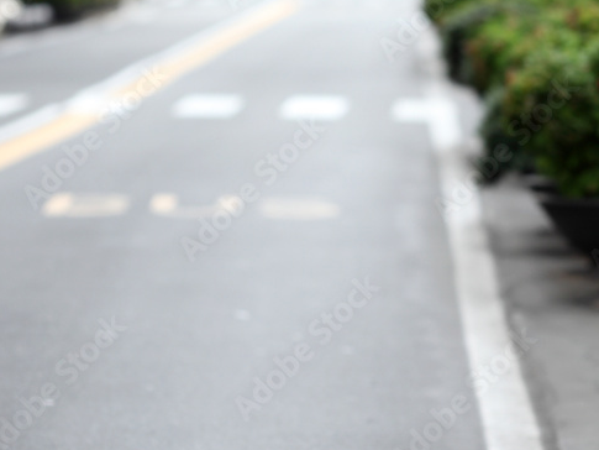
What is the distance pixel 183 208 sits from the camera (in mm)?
14431

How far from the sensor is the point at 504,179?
16.2 meters

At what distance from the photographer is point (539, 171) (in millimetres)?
11358

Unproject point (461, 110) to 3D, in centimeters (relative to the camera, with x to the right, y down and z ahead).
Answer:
(194, -137, 2305)

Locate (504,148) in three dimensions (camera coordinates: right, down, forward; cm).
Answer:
(156, -58, 1458)

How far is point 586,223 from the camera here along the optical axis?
438 inches

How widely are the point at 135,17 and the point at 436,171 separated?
3230 cm

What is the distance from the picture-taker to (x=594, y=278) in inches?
446

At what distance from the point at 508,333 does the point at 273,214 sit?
4.63 metres

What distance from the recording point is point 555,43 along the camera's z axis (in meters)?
12.2

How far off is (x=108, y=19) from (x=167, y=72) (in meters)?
18.6

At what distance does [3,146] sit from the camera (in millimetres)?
18680

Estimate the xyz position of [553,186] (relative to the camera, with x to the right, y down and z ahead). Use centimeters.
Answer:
(152, -23, 1142)

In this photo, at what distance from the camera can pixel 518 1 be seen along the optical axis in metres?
22.3

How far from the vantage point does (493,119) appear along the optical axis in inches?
567
